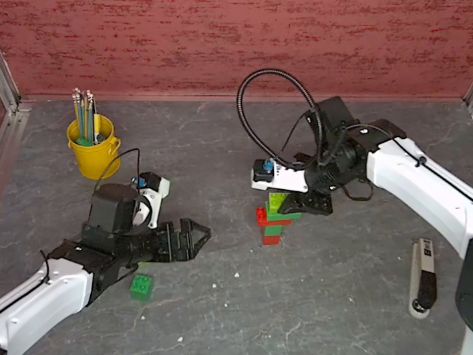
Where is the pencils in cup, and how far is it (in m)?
(85, 115), 1.008 m
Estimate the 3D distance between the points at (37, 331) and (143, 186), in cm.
31.1
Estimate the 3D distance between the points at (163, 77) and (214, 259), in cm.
49.0
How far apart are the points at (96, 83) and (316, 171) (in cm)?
68.9
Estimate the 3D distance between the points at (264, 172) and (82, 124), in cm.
44.3
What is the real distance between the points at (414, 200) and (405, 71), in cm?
68.6
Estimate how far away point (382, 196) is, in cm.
105.8
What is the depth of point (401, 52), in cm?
115.0
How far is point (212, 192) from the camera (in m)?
1.059
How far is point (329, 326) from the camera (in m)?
0.879
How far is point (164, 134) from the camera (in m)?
1.167
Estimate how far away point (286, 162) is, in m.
0.771
